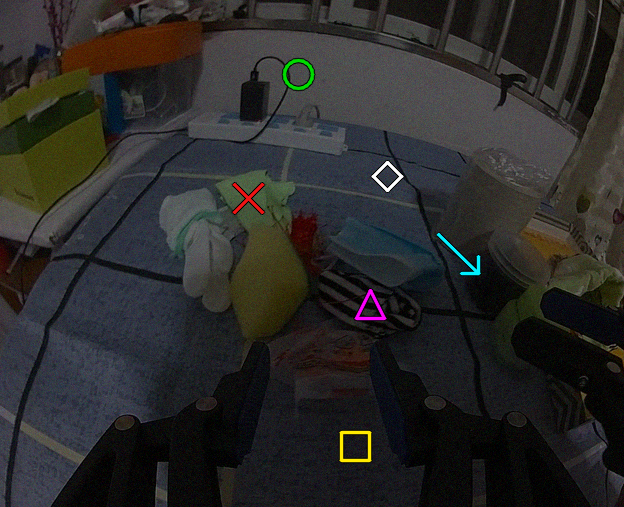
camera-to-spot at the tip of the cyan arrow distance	0.235 m
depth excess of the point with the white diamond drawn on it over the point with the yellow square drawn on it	0.247 m
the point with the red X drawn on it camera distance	0.267 m
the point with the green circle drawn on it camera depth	0.540 m
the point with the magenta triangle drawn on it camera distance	0.185 m
